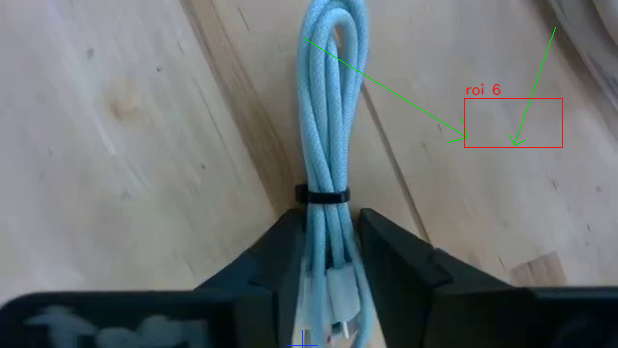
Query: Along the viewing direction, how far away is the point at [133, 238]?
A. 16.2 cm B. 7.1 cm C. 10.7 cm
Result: C
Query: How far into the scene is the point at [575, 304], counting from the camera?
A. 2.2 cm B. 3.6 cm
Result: B
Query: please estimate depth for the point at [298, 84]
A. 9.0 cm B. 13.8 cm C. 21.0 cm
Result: A
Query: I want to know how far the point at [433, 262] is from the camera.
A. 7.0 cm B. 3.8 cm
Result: A
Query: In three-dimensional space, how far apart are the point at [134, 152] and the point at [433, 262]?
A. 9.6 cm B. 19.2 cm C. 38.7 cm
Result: A
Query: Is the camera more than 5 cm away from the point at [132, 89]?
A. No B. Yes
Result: B
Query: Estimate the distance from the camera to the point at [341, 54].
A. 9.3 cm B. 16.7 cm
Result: A
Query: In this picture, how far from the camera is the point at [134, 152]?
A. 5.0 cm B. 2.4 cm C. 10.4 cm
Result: C
